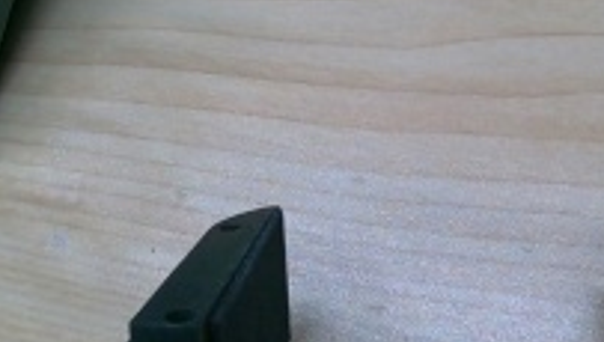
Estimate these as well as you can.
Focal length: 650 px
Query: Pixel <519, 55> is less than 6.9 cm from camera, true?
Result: no
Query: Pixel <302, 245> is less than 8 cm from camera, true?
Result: no
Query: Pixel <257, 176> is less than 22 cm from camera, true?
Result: yes
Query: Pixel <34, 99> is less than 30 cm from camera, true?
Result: yes
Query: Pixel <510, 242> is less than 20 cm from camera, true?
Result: yes
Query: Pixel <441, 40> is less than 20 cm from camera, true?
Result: yes
